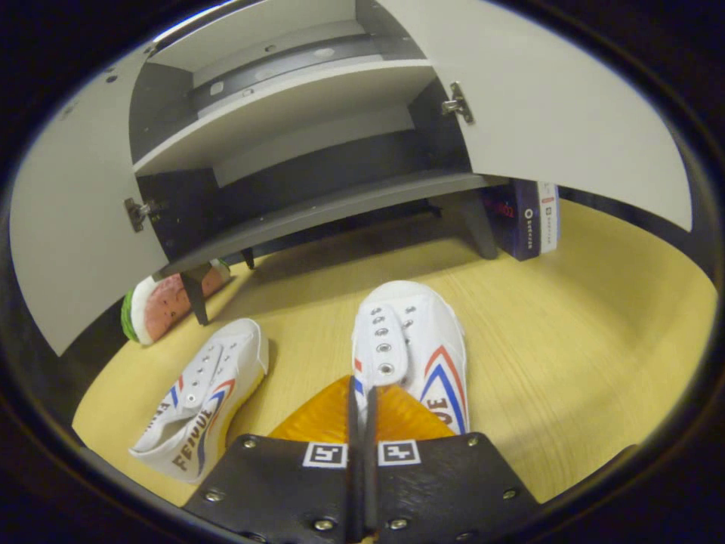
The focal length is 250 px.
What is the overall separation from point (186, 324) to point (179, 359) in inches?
5.16

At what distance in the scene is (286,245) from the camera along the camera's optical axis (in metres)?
0.608

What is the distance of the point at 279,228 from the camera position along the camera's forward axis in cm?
26.0

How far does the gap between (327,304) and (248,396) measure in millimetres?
174

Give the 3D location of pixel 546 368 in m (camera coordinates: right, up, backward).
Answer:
(0.147, -0.085, -0.136)

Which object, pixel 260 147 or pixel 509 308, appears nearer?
pixel 509 308

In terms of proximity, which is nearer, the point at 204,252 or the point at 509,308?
the point at 509,308

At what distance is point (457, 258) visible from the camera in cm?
33.5

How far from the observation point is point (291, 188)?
1.674 ft

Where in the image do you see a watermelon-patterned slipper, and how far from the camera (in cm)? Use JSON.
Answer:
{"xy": [165, 307], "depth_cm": 39.4}

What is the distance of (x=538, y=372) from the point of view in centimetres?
13.6

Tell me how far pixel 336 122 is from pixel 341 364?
528 mm

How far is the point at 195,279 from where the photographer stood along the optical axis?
0.342 meters

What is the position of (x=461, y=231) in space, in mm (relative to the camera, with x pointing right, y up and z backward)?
(185, 86, -419)

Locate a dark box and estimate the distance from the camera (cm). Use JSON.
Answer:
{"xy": [525, 219], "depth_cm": 24.4}

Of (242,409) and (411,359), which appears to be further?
(242,409)

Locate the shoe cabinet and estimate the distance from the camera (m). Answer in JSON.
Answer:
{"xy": [297, 215], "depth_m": 0.279}

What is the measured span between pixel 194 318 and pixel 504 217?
0.586 meters

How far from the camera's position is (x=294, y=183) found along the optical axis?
1.656ft

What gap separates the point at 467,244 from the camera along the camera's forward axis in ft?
1.199
